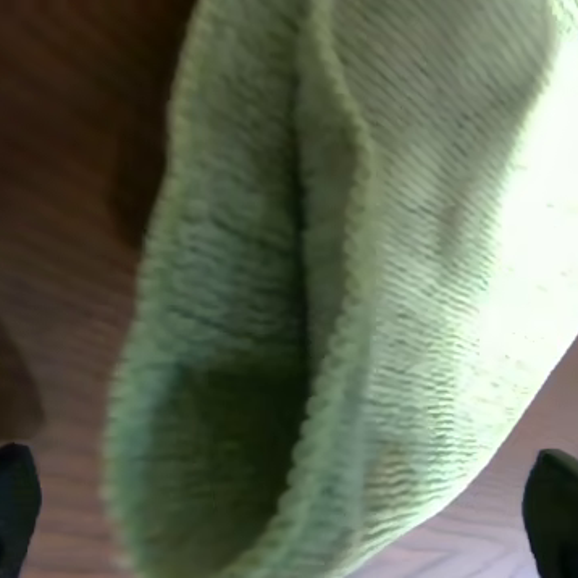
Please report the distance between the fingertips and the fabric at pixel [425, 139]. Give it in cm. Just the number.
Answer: 7.2
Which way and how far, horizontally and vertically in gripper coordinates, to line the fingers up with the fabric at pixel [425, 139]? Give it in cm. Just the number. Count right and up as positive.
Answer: 3.1, 5.2
